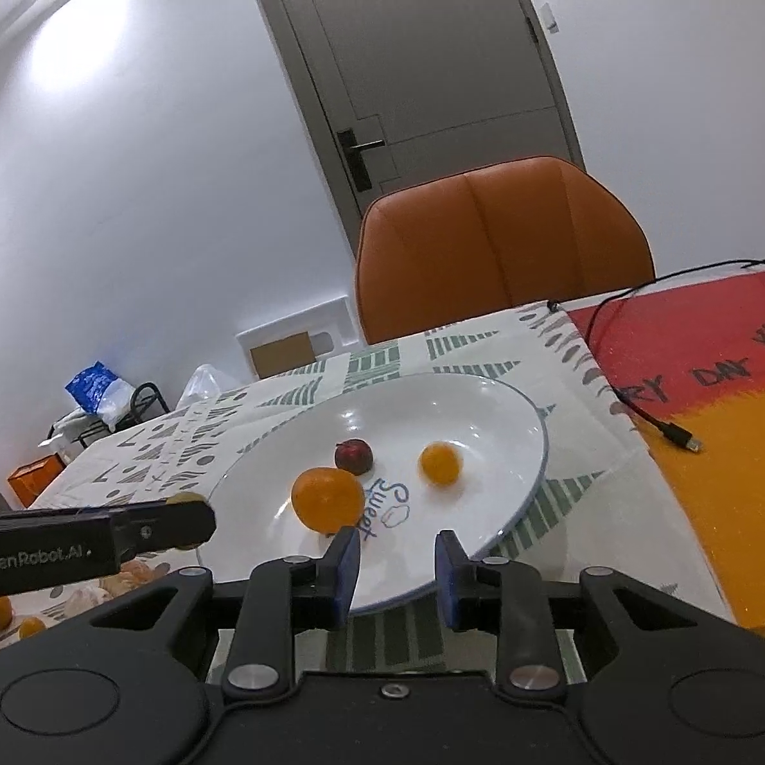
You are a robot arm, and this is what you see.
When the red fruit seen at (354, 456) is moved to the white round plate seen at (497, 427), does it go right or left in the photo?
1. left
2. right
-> 2
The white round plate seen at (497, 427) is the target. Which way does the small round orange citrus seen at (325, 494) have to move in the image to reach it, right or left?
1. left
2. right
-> 2
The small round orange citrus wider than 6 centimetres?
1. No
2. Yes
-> 1
